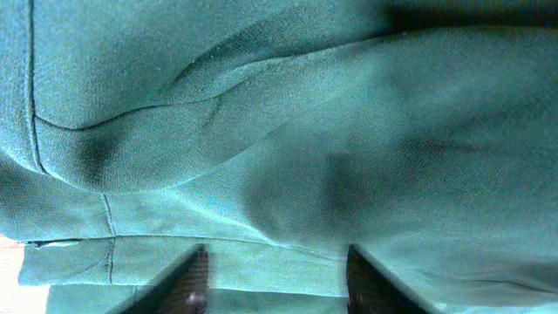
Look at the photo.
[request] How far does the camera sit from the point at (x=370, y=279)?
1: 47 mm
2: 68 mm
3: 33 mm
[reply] 2
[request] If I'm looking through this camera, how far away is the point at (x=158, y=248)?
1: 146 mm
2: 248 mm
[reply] 1
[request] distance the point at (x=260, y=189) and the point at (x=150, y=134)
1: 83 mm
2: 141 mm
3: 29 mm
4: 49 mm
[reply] 4
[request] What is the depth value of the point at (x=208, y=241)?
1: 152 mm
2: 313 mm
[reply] 1
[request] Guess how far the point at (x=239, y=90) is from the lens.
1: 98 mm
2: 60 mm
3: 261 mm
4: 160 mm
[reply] 1
